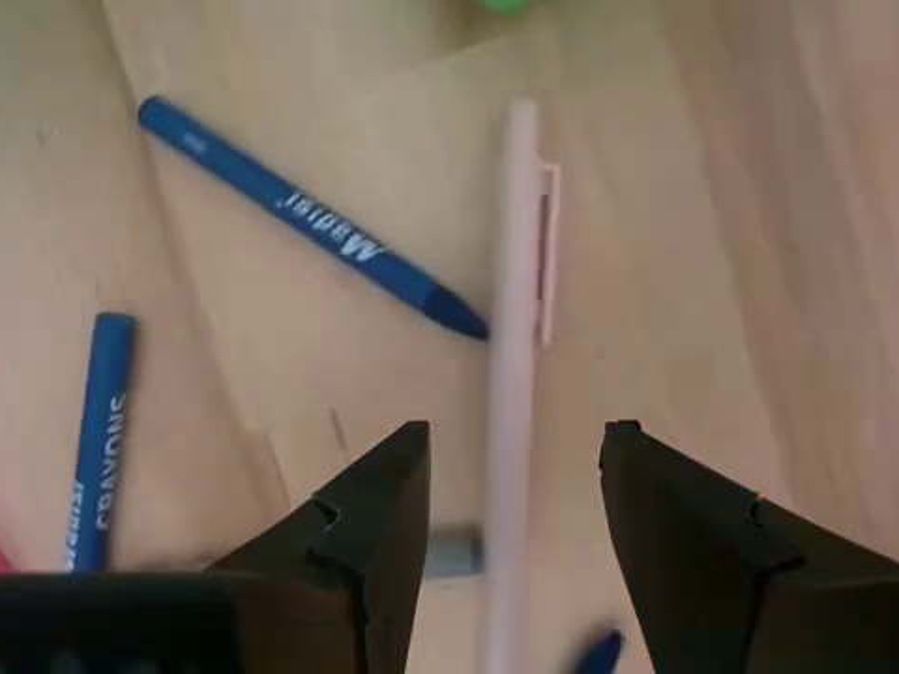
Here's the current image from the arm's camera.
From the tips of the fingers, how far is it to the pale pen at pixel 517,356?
around 2.9 cm
